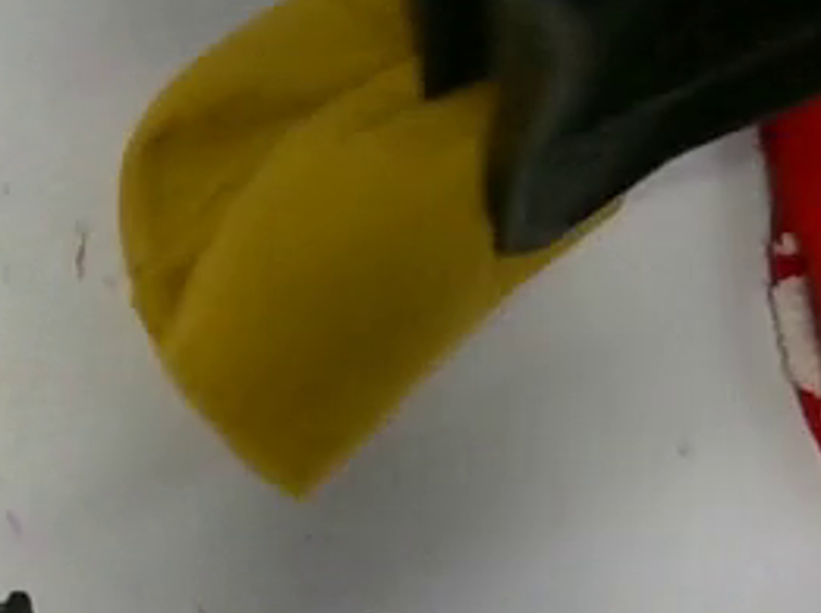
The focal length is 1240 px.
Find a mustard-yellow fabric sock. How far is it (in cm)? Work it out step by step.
Position in the image: (306, 234)
Endpoints: (164, 358), (451, 95)
Size in pixels = √((451 - 164)² + (358 - 95)²) = 389 px
Physical size ≈ 6.2 cm
Depth = focal length · physical size / size in pixels = 1240 · 6.2 / 389 = 19.8 cm
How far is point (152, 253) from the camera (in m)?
0.212
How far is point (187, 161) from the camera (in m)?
0.213
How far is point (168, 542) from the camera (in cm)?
22.9
